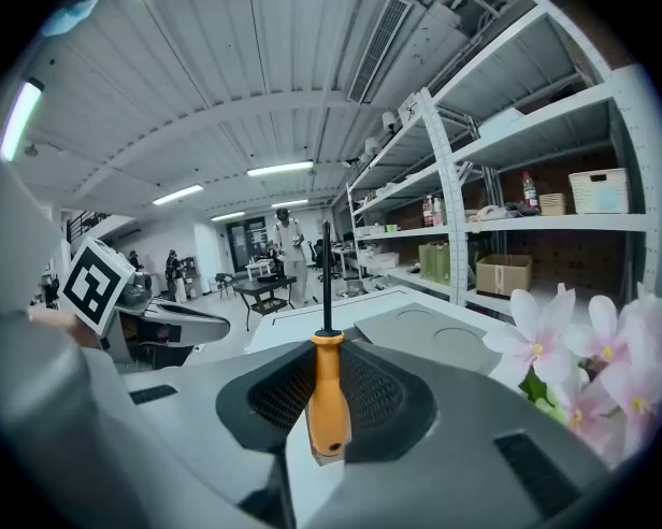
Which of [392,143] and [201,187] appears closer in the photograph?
[392,143]

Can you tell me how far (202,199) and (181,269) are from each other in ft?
7.325

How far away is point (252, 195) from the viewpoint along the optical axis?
4401mm

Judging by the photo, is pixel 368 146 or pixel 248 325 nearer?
pixel 368 146

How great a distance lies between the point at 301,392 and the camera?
0.084m

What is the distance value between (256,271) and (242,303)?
2027 mm

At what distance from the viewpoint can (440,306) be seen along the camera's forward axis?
438 mm

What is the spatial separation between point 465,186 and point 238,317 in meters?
3.507

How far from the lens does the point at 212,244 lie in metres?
4.900

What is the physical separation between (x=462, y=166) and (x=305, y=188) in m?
4.708

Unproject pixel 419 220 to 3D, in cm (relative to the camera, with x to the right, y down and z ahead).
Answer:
(74.1, -36.2, 124.1)

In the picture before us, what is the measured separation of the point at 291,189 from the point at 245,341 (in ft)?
14.554

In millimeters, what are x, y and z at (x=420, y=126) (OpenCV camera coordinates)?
(709, -1079, 949)

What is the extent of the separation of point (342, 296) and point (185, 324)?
2890 millimetres

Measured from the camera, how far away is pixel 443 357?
195 mm

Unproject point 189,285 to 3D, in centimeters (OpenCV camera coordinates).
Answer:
(-423.1, 64.3, 394.0)

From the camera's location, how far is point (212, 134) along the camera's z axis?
5.493ft

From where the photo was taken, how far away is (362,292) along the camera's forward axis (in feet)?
8.910

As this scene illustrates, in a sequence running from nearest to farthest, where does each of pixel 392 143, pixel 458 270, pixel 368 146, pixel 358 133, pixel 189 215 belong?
pixel 458 270, pixel 392 143, pixel 368 146, pixel 358 133, pixel 189 215

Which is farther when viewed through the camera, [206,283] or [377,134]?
[206,283]

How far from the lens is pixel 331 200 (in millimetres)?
5299

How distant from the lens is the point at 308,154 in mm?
2902

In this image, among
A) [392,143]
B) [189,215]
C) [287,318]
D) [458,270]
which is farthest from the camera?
[189,215]
